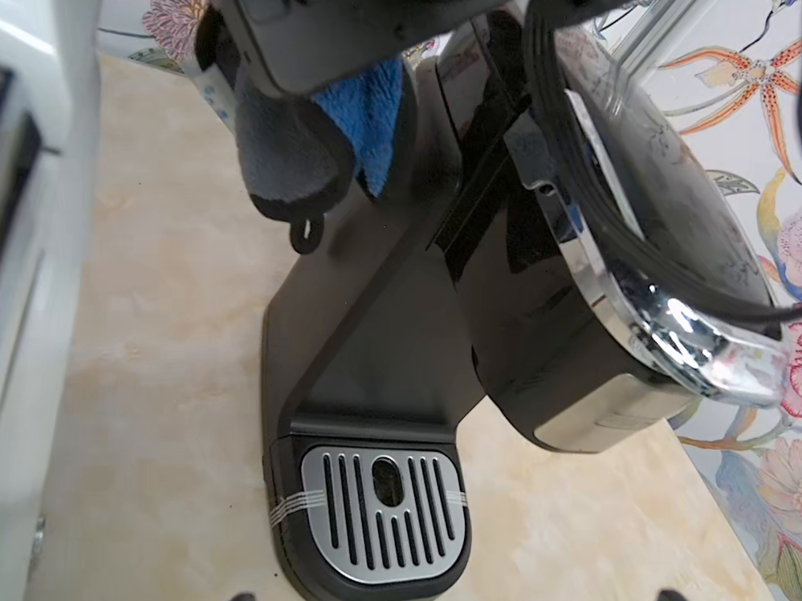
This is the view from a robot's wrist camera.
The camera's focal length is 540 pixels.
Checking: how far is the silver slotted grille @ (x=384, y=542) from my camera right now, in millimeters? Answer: 279 millimeters
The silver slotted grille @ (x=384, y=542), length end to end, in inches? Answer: 4.2 inches
